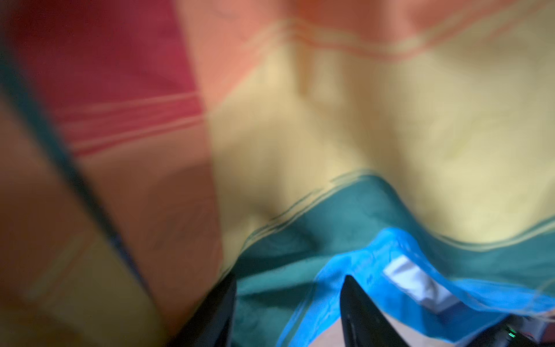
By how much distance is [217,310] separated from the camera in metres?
0.072

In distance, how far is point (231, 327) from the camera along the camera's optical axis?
8.6 centimetres

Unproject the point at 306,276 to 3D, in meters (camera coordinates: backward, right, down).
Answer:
(-0.121, 0.013, 0.058)

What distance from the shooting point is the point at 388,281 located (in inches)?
5.62

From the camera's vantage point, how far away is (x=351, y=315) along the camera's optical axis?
0.257 feet

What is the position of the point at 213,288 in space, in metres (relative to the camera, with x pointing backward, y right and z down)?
(-0.087, -0.033, 0.047)

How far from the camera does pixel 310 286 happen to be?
0.123 meters

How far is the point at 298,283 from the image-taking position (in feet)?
0.395

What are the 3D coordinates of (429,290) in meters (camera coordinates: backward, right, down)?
(-0.152, 0.112, 0.083)

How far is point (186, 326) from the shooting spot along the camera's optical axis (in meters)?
0.063

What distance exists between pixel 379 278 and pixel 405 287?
29 mm

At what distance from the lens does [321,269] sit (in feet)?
0.401

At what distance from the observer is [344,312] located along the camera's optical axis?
86 millimetres
